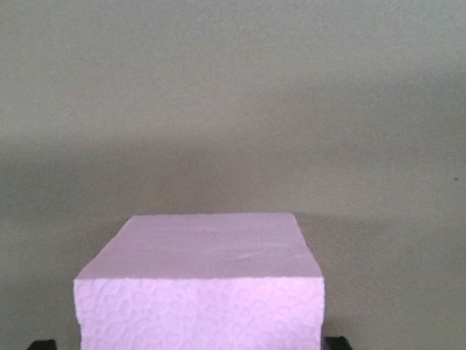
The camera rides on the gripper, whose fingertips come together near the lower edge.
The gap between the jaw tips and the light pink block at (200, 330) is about 5.6 centimeters.
